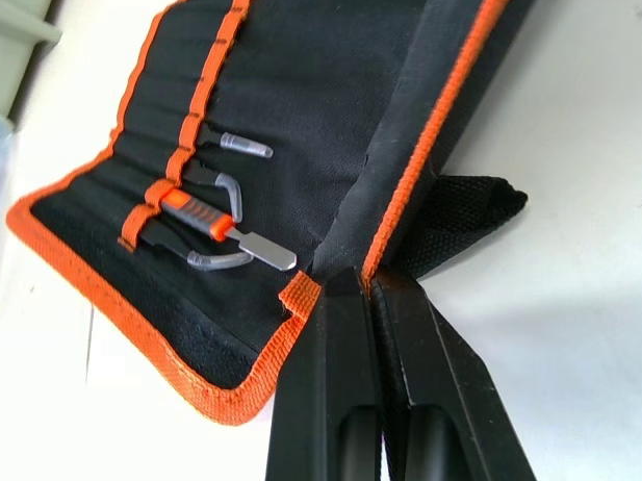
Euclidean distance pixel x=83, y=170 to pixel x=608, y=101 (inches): 8.3
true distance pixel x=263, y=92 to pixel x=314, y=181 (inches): 1.8
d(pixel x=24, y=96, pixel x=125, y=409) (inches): 9.8
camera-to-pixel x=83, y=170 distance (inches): 7.8
